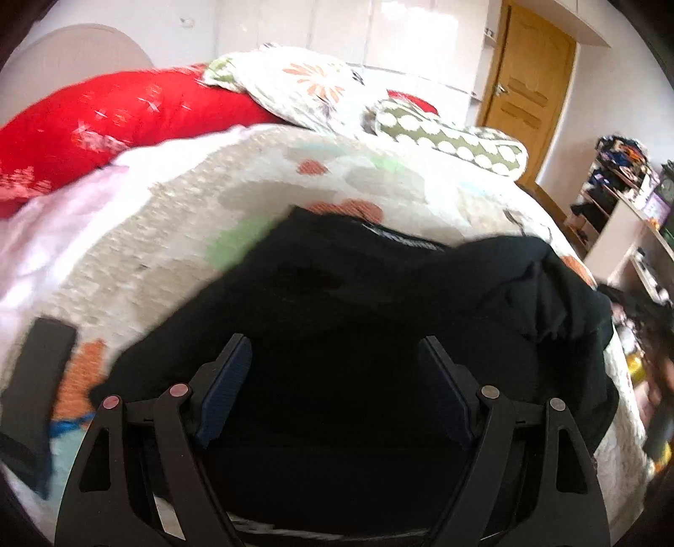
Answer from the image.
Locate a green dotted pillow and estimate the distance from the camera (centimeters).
(455, 143), 50.4 cm

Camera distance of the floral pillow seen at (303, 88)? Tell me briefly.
About 46.6 cm from the camera.

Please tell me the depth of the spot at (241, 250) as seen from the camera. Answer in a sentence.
I'd estimate 22.9 cm.

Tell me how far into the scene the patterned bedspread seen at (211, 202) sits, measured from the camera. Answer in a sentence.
That's 28.4 cm.

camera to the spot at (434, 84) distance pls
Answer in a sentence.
It's about 145.2 cm away.

